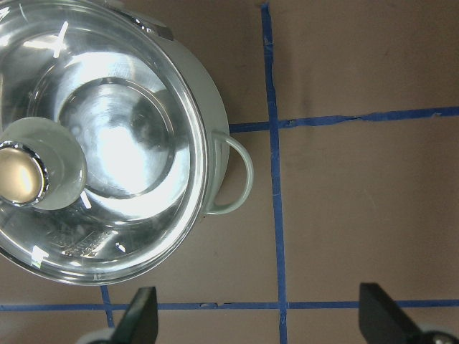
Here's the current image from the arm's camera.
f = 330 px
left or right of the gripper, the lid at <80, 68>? left
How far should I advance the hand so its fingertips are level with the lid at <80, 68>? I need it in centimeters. 17.3
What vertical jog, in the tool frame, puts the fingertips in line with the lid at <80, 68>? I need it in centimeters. 14.3 up
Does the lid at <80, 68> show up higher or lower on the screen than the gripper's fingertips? higher
